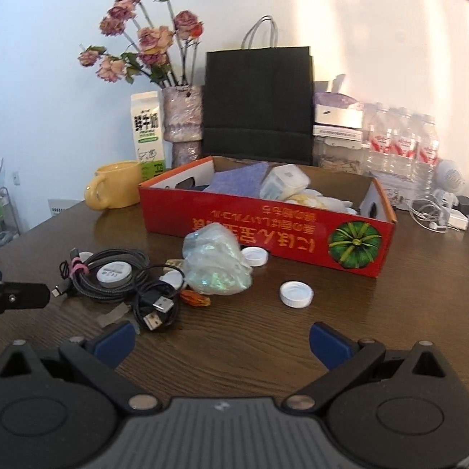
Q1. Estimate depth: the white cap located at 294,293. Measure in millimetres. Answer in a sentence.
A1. From the viewpoint of this photo, the white cap located at 294,293 is 246 mm away.

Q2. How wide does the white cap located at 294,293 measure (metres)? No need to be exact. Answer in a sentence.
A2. The white cap located at 294,293 has a width of 0.03 m.

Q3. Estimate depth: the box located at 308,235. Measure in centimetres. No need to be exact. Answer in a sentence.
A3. In camera coordinates, the box located at 308,235 has a depth of 29 cm.

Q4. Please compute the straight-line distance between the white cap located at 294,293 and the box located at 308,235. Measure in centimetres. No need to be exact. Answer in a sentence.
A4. Going straight from the white cap located at 294,293 to the box located at 308,235 covers 8 cm.

